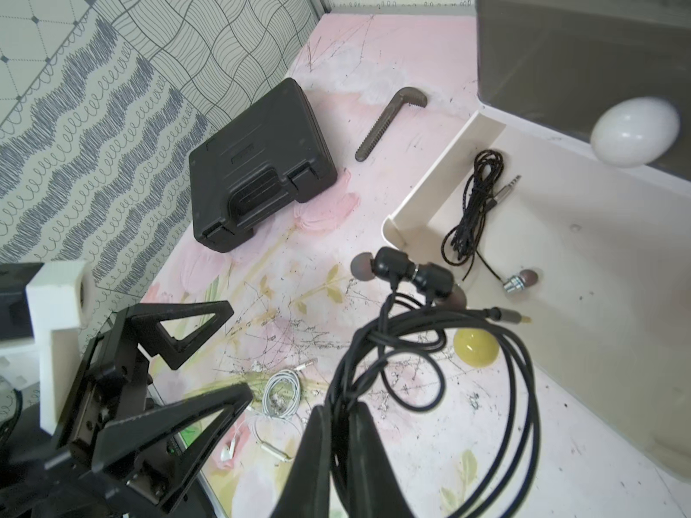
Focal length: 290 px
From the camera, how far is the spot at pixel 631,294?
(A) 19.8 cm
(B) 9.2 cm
A
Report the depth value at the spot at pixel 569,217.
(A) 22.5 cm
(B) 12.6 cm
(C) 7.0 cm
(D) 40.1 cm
A
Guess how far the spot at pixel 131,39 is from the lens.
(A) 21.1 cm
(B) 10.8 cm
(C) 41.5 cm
C
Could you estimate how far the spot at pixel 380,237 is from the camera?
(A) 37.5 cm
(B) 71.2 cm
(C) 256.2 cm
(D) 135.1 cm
A
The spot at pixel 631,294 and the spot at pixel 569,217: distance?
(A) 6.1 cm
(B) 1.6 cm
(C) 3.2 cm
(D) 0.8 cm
A
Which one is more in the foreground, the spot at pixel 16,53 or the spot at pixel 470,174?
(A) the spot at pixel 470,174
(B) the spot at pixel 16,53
A
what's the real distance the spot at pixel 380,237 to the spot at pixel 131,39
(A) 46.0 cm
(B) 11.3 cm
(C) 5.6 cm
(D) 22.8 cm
A
